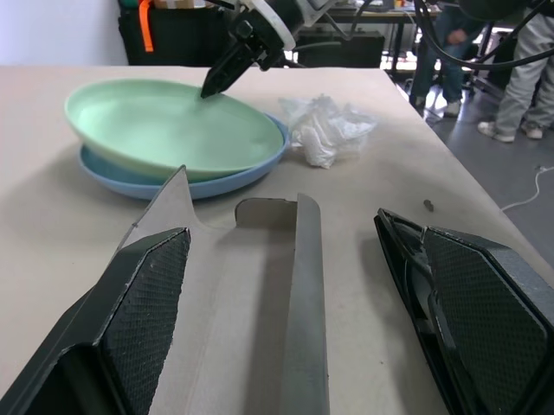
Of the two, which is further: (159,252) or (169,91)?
(169,91)

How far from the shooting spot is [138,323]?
6.6cm

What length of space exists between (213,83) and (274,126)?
0.083 meters

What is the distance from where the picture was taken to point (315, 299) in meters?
0.147

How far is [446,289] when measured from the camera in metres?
0.087

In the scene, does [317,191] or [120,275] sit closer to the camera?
[120,275]

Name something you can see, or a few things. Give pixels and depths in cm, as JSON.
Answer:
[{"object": "light blue plate", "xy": [222, 185], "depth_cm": 24.2}]

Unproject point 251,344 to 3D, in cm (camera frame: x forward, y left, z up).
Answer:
(15.5, 1.2, -6.2)

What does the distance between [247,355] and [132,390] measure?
93mm

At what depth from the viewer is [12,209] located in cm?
25.0

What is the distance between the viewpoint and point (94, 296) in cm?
6.3

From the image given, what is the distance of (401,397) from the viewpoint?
13.4 cm

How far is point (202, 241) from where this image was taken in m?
0.213

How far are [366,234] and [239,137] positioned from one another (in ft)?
0.551

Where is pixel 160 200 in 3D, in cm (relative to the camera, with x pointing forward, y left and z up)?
(16.8, 5.8, 0.5)

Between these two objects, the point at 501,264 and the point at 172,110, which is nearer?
the point at 501,264

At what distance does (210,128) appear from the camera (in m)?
0.335
